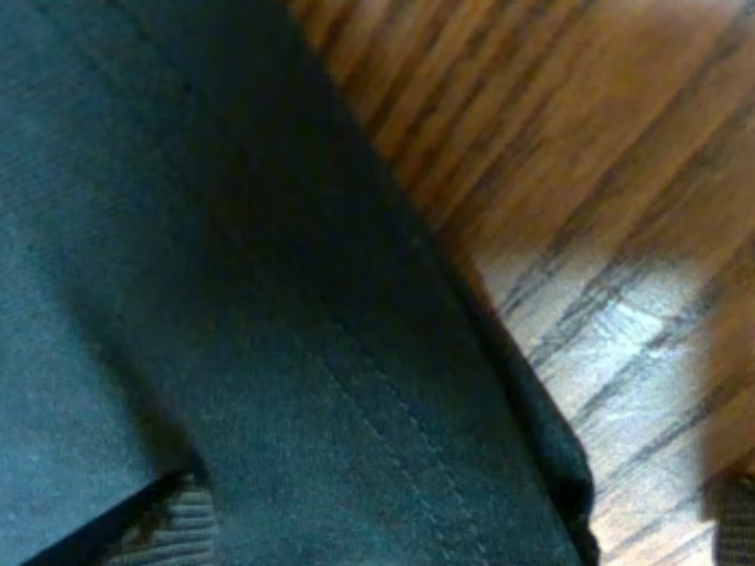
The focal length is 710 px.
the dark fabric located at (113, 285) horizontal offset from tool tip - 38 millimeters to the left
